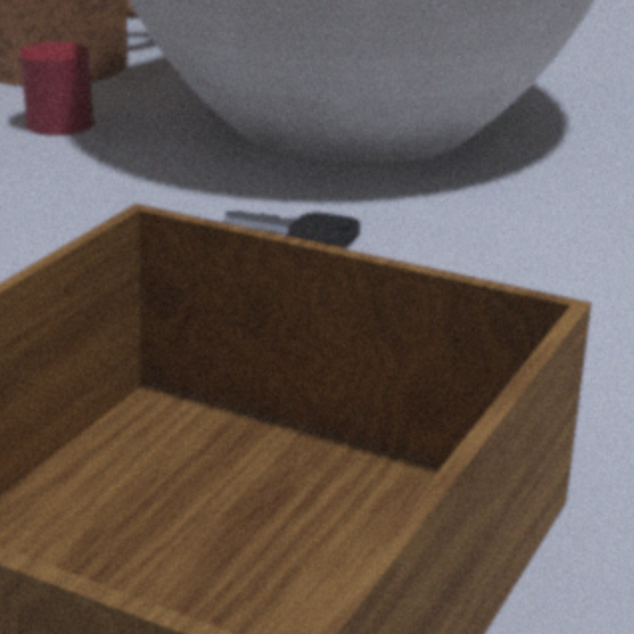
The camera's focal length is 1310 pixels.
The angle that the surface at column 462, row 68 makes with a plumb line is 29°.
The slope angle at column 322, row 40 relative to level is 68°.
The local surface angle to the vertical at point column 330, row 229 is 89°.
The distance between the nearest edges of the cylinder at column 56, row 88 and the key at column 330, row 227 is 0.110 m.
